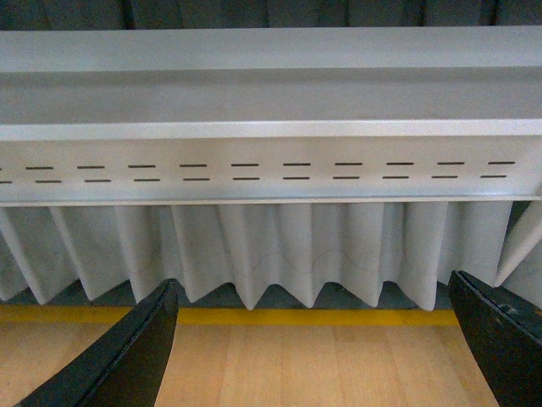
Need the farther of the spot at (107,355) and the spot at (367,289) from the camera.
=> the spot at (367,289)
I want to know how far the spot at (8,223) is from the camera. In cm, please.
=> 71.2 centimetres
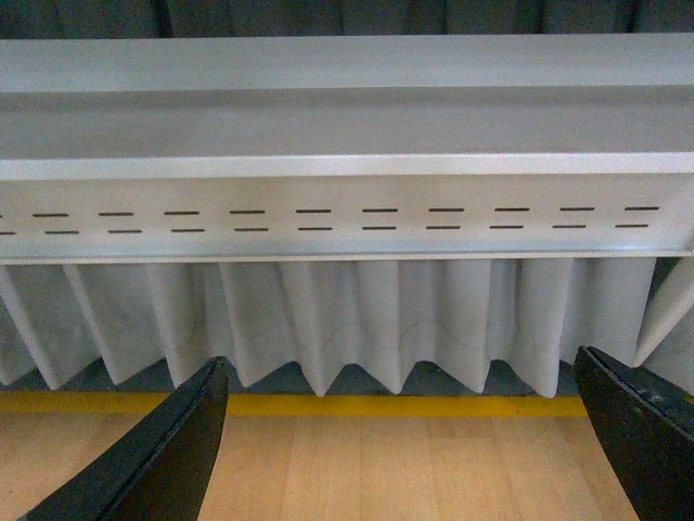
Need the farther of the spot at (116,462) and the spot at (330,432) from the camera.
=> the spot at (330,432)
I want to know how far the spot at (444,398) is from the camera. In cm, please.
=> 77.6 centimetres
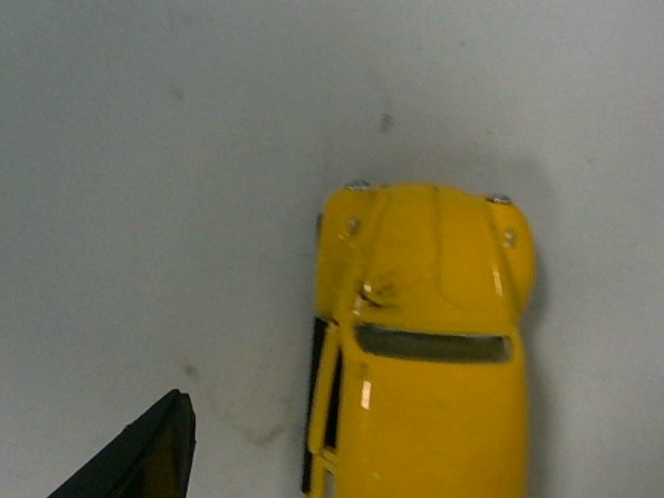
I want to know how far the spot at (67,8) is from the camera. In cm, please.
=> 16.2 centimetres
